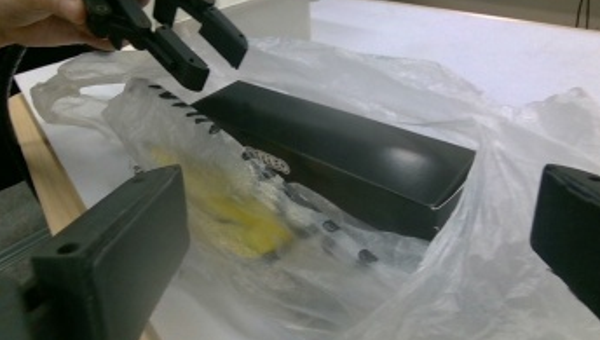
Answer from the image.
What distance is there between the spot at pixel <96, 65> and the spot at pixel <511, 23>? Use cm. A rough figure will do. Just the number. 46
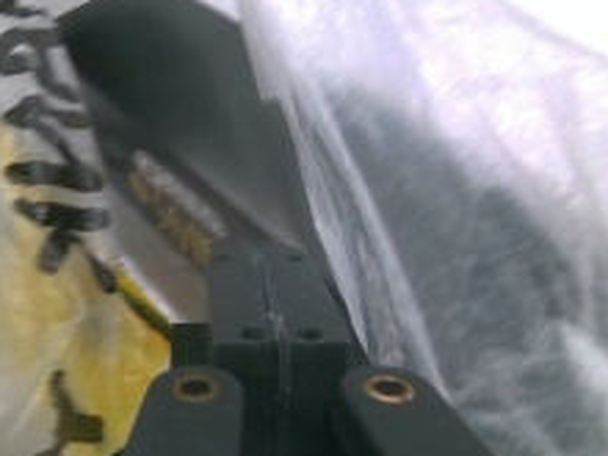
What distance is there between the spot at pixel <501, 294> and the spot at pixel <316, 56>? Use cm. A rough figure will do. Just the number. 12
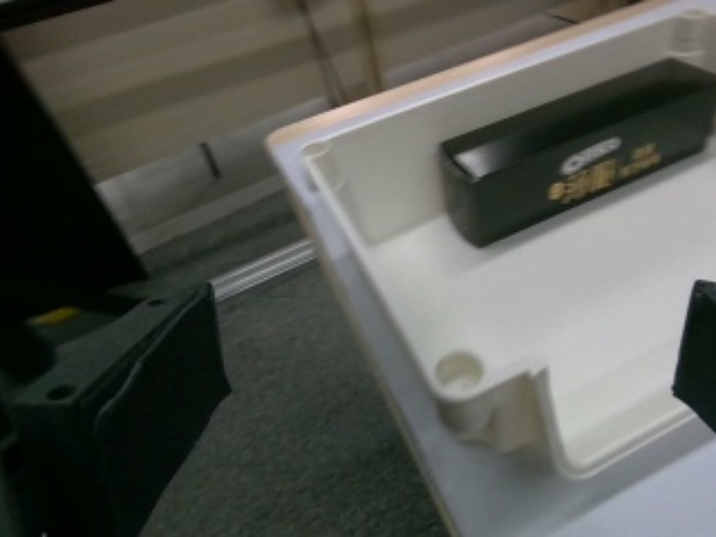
What distance is there between the spot at pixel <649, 79> and the spot at pixel <220, 70>? Use cm. A rough figure will do. Just the number. 129
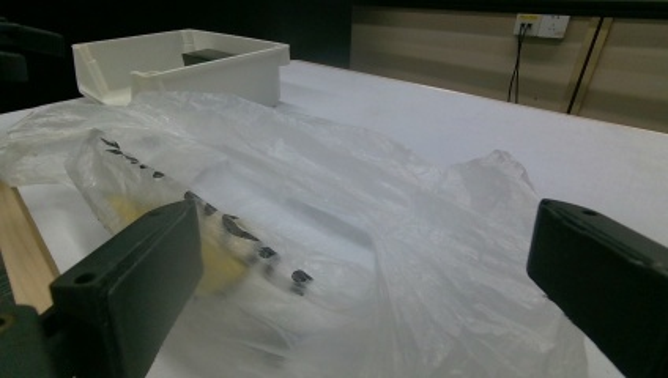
What distance is there between the spot at pixel <597, 111> and the spot at pixel <608, 312>? Use cm. A rough figure will do. Just the number. 158
